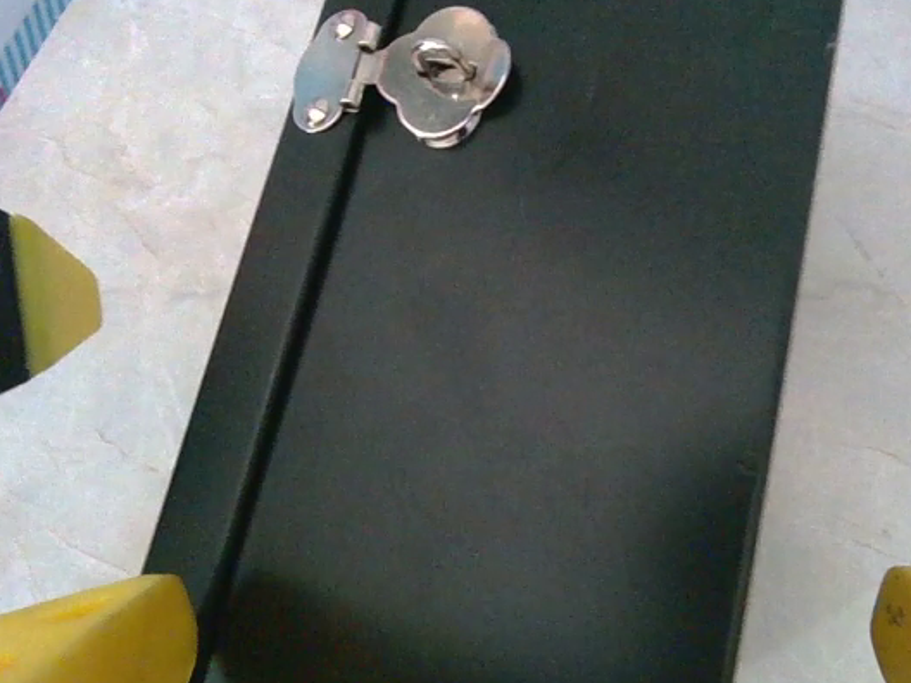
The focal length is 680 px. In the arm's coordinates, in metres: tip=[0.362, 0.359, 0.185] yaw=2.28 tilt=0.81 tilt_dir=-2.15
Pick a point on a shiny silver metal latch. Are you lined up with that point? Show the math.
Shiny silver metal latch: at (442, 73)
Spot straight below the gripper: (530, 607)
Error right in the image ≈ -0.012 m
Error up in the image ≈ 0.086 m
Image right, in the arm's axes = (cos(yaw), sin(yaw)) = (cos(2.28), sin(2.28)) = (-0.651, 0.759)
Image up, in the arm's axes = (-sin(yaw), cos(yaw)) = (-0.759, -0.651)
Move = error right · image right + error up · image up = -0.012 · (-0.651, 0.759) + 0.086 · (-0.759, -0.651) = (-0.057, -0.065) m
Target = tip + move = (0.362, 0.359) + (-0.057, -0.065) = (0.305, 0.294) m
Distance to move = √((-0.057)² + (-0.065)²) = 0.086 m
Lined up (within 0.02 m)? 0.086 ≥ 0.02, so no
